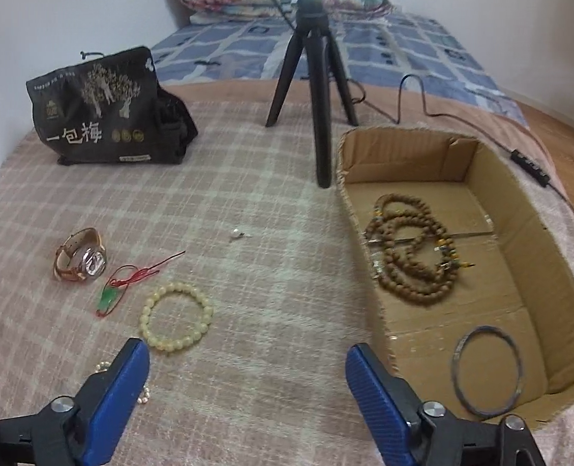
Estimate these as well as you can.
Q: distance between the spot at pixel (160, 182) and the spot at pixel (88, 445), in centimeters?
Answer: ~31.8 centimeters
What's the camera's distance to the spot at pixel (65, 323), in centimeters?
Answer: 22.0 centimeters or so.
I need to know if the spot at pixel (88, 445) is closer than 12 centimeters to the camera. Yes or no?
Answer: Yes.
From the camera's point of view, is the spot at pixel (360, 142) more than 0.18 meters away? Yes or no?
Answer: Yes.
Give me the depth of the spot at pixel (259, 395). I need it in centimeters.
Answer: Estimated at 19.0 centimeters.
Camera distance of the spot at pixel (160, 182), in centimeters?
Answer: Roughly 33.3 centimeters.
